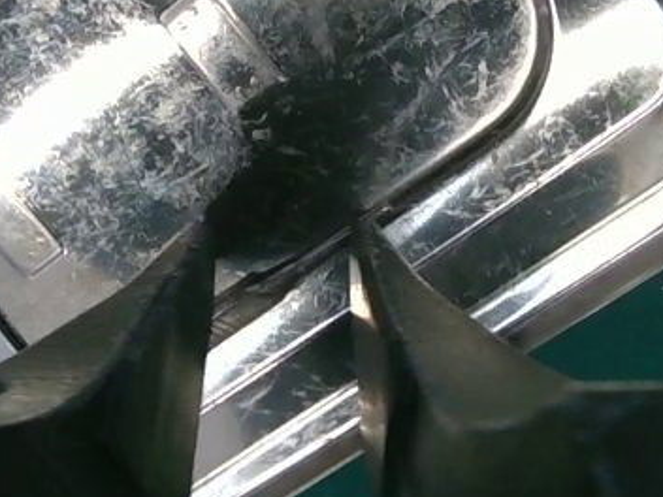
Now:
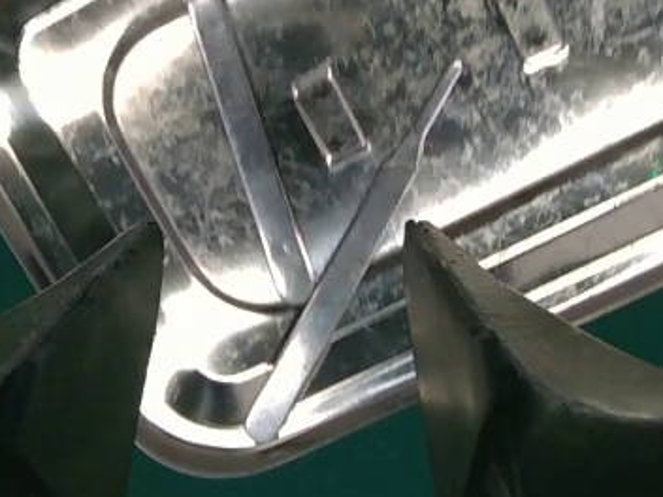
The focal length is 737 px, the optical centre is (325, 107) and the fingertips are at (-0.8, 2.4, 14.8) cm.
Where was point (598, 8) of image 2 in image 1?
[317, 19]
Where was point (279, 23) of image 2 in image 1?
out of view
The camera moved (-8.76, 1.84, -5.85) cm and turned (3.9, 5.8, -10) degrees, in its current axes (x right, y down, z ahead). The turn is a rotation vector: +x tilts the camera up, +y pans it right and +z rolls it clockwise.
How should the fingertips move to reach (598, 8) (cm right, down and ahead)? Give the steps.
In image 1: (317, 19)
Lens distortion: small
Without the rotation = (317, 19) rotated by (-3.9, -5.8, 10) degrees = (254, 62)
Shift in x = 254 - 598 = -344 px
Pixels from centre = 254 - 325 = -71 px
Depth = (focal length * move right - pixels from centre * move ahead) / shift = (737 * (-8.76) - (-71) * (-5.85)) / (-344) = (-6456.12 - 415.35) / (-344) = -6871.47 / (-344) = 20.0 cm
Right of the camera = (x - centre x) * depth / focal length = (598 - 325) * 20.0 / 737 = 7.4 cm
Down from the camera = (y - centre y) * depth / focal length = (8 - 107) * 20.0 / 737 = -2.7 cm
Offset = (right, down, depth) - fingertips = (7.4, -2.7, 20.0) - (-0.8, 2.4, 14.8) = (8.2, -5.1, 5.2) cm
Would the fingertips close on that exact spot? no
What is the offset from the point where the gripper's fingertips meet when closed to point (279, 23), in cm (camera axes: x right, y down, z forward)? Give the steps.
In image 1: out of view, so can't triangulate
Estimated depth: about 20.0 cm
Right of the camera = (x - centre x) * depth / focal length = (279 - 325) * 20.0 / 737 = -1.2 cm
Down from the camera = (y - centre y) * depth / focal length = (23 - 107) * 20.0 / 737 = -2.3 cm
Offset = (right, down, depth) - fingertips = (-1.2, -2.3, 20.0) - (-0.8, 2.4, 14.8) = (-0.4, -4.7, 5.2) cm
Would the fingertips close on that exact spot? no
